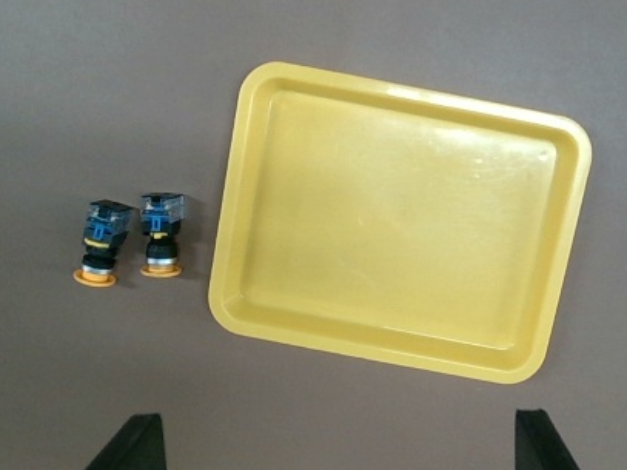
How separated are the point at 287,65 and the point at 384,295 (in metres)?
0.242

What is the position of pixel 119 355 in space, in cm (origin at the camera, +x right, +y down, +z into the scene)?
(-19.9, 12.4, 64.8)

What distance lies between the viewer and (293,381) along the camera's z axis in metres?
0.627

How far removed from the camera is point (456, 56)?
548 mm

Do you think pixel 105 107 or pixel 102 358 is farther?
pixel 102 358

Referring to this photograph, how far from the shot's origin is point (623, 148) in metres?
0.541

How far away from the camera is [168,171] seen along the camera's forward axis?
1.993 ft

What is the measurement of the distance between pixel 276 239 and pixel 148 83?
7.73 inches

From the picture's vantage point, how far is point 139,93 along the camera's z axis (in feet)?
1.959

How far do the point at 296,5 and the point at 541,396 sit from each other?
0.459 m

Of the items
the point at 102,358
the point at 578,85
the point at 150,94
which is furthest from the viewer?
the point at 102,358

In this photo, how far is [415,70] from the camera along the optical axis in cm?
55.6

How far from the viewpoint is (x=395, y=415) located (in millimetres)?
619

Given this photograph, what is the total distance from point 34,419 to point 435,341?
43.1 centimetres

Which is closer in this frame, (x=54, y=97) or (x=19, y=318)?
(x=54, y=97)

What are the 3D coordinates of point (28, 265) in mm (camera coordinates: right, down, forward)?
(-289, 30, 644)

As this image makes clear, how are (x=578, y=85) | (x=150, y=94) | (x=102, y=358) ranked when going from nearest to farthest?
1. (x=578, y=85)
2. (x=150, y=94)
3. (x=102, y=358)

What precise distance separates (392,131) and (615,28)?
0.233 m

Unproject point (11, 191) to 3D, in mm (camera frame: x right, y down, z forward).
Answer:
(-302, -45, 633)

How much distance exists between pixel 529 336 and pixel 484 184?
0.517ft

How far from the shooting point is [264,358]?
627mm

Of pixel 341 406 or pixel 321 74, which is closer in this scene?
pixel 321 74

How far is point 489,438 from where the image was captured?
0.610m
